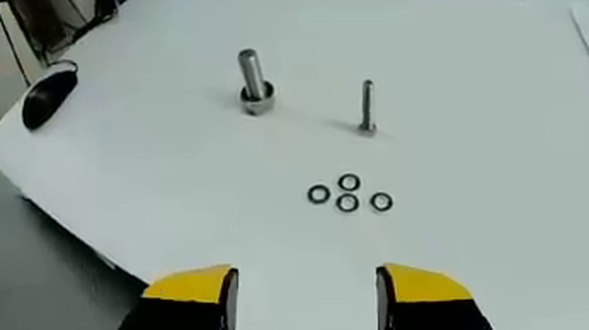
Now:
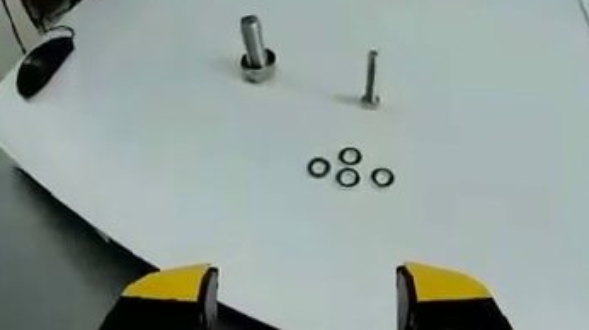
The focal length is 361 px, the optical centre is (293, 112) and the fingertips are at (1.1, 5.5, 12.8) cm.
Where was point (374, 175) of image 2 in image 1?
[373, 199]
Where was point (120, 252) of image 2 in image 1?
[126, 278]
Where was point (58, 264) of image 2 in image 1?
[66, 290]
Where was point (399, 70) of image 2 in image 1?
[394, 97]
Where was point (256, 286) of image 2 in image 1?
[261, 310]
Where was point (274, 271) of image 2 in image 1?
[279, 295]
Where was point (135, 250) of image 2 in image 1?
[140, 277]
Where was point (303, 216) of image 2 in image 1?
[305, 242]
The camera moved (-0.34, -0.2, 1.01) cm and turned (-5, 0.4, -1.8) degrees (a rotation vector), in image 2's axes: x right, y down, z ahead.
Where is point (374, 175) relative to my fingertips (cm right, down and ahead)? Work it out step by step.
Match in image 1: (373, 199)
Lens distortion: small
Corrected for the turn = (373, 199) rotated by (5, -0.4, 1.8) degrees = (367, 169)
Parallax in x = 367 - 374 = -7 px, too small to triangulate
Estimated depth ≈ 28.3 cm
Right of the camera ≈ 6.6 cm
Down from the camera ≈ 5.1 cm
Offset = (right, down, depth) - fingertips = (6.6, 5.1, 28.3) - (1.1, 5.5, 12.8) = (5.5, -0.4, 15.5) cm
Between the fingers? no
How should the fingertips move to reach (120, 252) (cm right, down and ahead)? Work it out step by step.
Match in image 1: (126, 278)
Lens distortion: too large to triangulate
Estimated depth ≈ 26.1 cm
Right of the camera ≈ -14.5 cm
Down from the camera ≈ 11.8 cm
Offset = (right, down, depth) - fingertips = (-14.5, 11.8, 26.1) - (1.1, 5.5, 12.8) = (-15.6, 6.3, 13.3) cm
Between the fingers? no
